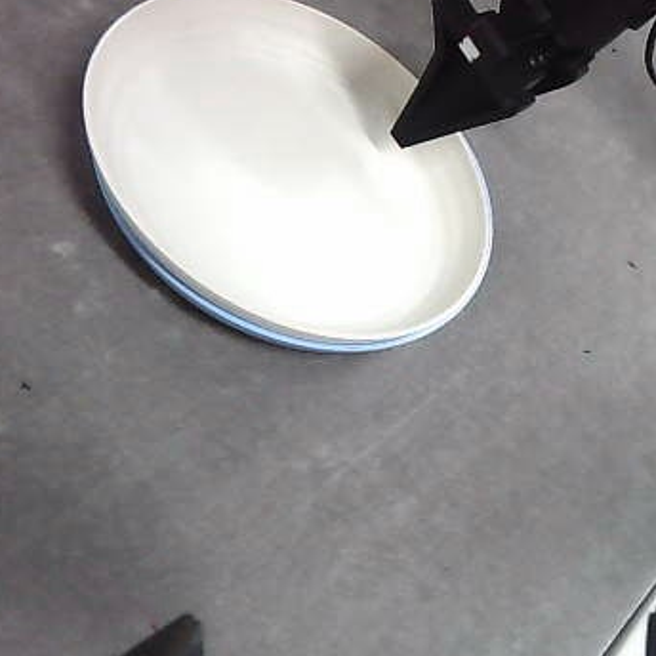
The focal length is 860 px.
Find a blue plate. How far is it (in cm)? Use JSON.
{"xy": [214, 309], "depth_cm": 38.3}
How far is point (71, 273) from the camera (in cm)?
37.8
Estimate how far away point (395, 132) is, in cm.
46.7
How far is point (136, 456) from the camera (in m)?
0.356
